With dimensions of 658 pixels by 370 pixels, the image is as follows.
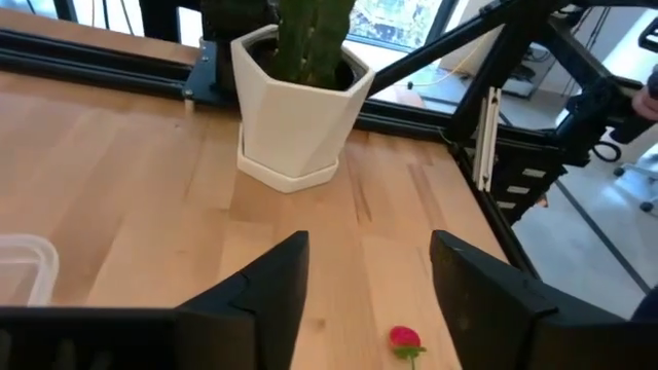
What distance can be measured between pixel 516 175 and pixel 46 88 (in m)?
0.72

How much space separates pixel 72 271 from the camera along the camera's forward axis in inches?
10.38

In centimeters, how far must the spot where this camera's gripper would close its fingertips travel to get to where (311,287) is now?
21.4

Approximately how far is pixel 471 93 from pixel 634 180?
2847 mm

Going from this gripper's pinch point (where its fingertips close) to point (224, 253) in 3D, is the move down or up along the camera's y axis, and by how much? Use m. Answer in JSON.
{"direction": "down", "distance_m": 0.042}

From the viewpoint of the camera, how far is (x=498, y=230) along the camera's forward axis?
0.44 m

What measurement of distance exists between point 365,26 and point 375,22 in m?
0.10

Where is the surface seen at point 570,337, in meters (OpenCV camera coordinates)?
(0.035, 0.022, 0.048)

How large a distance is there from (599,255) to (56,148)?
2.23 metres

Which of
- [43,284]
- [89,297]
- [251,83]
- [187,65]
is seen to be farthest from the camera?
[187,65]

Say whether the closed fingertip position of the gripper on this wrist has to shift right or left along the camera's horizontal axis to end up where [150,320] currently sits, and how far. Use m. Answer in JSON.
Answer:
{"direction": "left", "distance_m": 0.029}

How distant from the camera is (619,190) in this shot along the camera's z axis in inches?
90.14

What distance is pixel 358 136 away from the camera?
509 mm

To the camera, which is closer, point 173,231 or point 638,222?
point 173,231

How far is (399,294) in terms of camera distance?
12.89 inches

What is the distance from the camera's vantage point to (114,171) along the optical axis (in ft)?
1.14

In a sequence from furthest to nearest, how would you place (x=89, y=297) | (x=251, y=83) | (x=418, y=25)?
(x=418, y=25)
(x=251, y=83)
(x=89, y=297)

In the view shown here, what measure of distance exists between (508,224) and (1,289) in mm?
524

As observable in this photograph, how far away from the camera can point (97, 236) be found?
29.0 cm

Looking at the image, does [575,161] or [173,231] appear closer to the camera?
[173,231]

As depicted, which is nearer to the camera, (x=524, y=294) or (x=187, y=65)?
(x=524, y=294)

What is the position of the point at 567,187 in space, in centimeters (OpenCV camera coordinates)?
(152.6, -0.4, 213.9)

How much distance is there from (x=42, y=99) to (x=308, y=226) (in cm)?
36.0

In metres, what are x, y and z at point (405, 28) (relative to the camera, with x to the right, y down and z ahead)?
(0.715, -1.555, 3.216)

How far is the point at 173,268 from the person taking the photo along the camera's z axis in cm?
28.8

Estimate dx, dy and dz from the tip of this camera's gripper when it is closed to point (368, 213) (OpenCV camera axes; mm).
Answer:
(34, 11, 289)

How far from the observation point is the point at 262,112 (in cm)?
31.8
